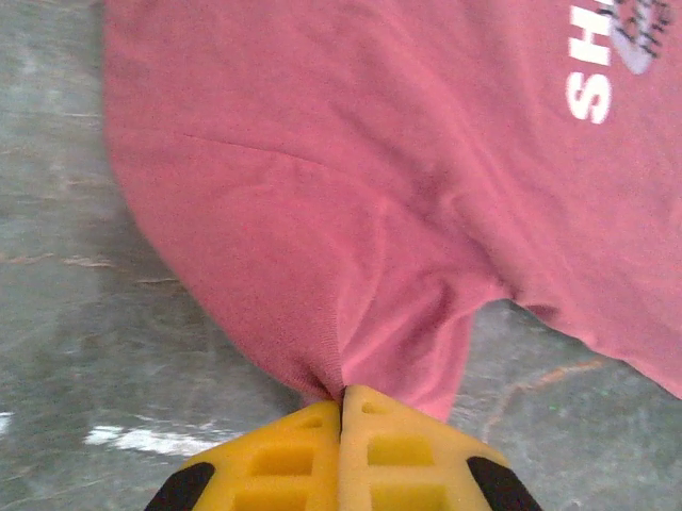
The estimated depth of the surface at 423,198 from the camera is 165mm.
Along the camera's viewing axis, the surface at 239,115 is 138mm out.
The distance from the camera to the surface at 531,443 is 232mm.
